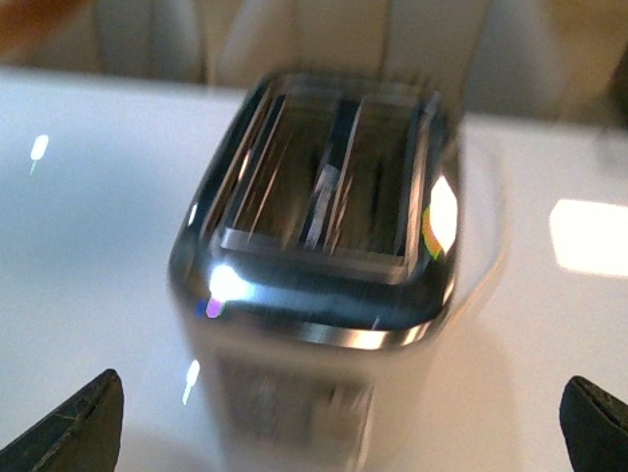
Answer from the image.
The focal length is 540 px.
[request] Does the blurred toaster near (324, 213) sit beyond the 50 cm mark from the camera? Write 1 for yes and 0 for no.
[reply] 0
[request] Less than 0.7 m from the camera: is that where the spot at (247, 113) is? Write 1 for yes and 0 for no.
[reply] 1
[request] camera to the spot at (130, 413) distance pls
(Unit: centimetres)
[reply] It's 40.1 cm away.
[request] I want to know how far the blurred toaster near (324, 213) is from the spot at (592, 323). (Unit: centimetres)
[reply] Around 32.0 cm, point to point.
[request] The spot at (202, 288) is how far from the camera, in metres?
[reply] Its depth is about 0.260 m.
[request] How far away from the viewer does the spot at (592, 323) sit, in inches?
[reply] About 18.9 in from the camera.
